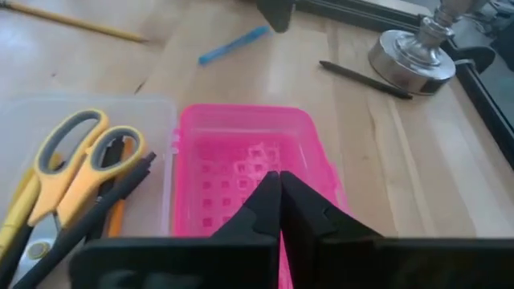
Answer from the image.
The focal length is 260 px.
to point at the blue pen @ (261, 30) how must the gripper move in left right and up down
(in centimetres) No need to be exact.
Getting the TCP in line with the blue pen @ (261, 30) takes 0 centimetres left and 8 centimetres up.
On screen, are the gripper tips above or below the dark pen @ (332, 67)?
In the image, the gripper tips are below the dark pen @ (332, 67).
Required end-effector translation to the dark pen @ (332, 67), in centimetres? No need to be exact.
My fingers reach the dark pen @ (332, 67) once I move 10 centimetres right, 3 centimetres up and 31 centimetres forward.
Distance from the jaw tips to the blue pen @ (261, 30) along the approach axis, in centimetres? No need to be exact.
The approach depth from the fingertips to the blue pen @ (261, 30) is about 35 centimetres.
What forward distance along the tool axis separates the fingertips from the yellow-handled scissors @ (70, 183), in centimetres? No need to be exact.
The approach-axis offset between the TCP and the yellow-handled scissors @ (70, 183) is 8 centimetres.
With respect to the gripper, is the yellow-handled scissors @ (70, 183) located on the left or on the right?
Horizontally, the yellow-handled scissors @ (70, 183) are offset from the gripper to the left.
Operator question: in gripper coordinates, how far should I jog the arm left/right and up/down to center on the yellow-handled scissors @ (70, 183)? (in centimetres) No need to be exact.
The in-plane displacement from the gripper axis to the yellow-handled scissors @ (70, 183) amounts to 15 centimetres left and 4 centimetres down.
